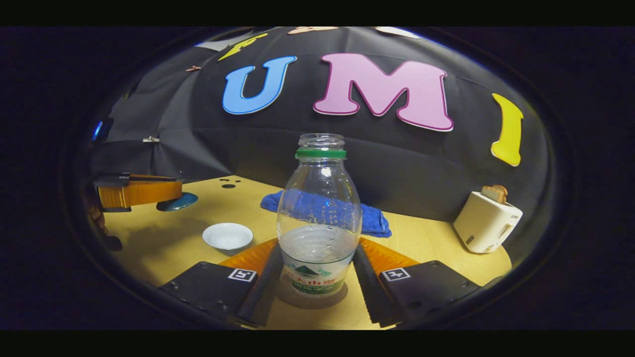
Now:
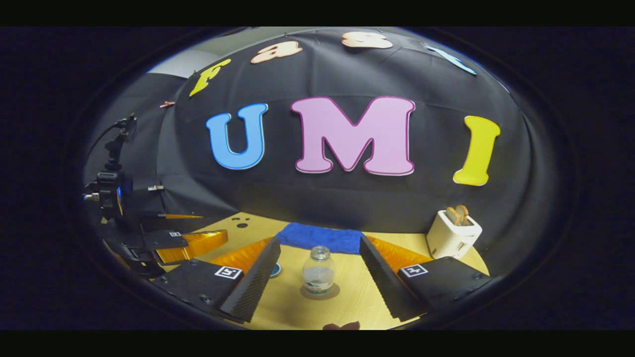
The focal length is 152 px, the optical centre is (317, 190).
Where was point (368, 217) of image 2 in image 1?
[390, 190]
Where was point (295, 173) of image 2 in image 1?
[311, 116]
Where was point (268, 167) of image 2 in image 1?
[280, 116]
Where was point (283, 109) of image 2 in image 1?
[311, 62]
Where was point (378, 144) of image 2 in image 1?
[413, 95]
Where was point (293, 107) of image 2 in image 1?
[324, 58]
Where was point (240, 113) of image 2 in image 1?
[265, 64]
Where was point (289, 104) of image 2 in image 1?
[320, 56]
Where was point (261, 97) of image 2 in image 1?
[291, 54]
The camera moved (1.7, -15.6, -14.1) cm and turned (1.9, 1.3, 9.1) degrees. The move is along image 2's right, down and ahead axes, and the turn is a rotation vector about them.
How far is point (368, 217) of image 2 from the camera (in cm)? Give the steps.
Match in image 1: (390, 190)
Lens distortion: too large to triangulate
Depth: about 57.4 cm
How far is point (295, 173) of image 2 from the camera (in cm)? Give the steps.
Match in image 1: (311, 116)
Lens distortion: too large to triangulate
Depth: about 54.8 cm
